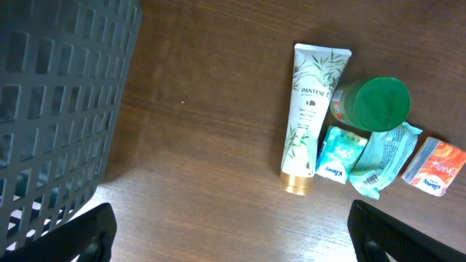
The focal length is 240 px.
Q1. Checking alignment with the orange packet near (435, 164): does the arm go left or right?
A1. Right.

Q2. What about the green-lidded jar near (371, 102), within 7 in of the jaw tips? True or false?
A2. False.

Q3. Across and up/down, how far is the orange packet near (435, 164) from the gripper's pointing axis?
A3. Right: 27.3 cm; down: 10.7 cm.

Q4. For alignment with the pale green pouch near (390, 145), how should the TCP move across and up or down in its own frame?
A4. Right: 22.5 cm; down: 9.5 cm.

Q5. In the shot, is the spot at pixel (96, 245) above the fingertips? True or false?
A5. False.

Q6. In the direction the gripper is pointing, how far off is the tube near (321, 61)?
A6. 26.6 cm.

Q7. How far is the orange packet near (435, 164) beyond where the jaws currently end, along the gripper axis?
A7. 19.4 cm.

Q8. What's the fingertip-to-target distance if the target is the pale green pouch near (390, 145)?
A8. 33.1 cm.

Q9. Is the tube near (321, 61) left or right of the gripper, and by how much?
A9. Right: 12.1 cm.

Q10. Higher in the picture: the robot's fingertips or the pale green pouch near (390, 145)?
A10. The pale green pouch near (390, 145).

